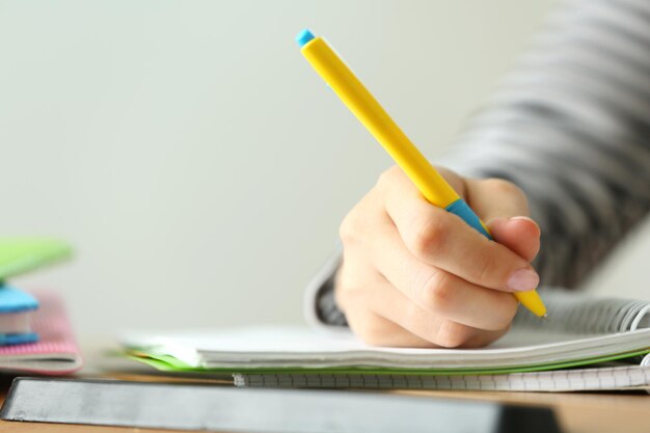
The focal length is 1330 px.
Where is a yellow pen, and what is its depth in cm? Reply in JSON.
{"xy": [396, 141], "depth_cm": 49.4}
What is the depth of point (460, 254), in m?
0.509
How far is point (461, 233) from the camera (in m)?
0.509
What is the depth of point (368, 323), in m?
0.591
